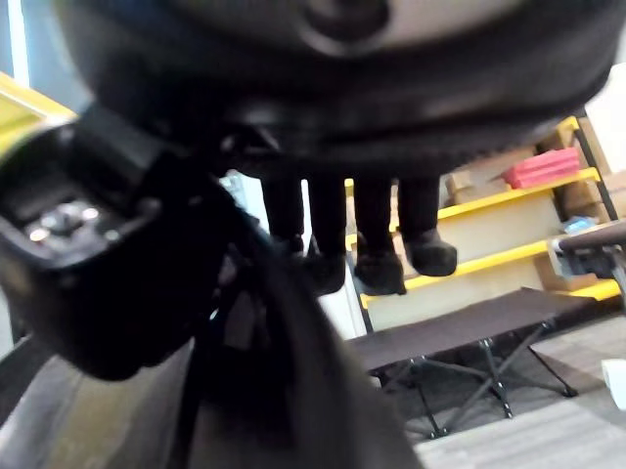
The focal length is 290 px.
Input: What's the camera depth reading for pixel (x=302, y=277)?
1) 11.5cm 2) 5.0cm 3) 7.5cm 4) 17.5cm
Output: 3
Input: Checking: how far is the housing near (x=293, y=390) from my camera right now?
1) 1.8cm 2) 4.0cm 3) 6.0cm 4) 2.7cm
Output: 3
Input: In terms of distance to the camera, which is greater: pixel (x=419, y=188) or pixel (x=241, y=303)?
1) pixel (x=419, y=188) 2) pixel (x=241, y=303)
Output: 1
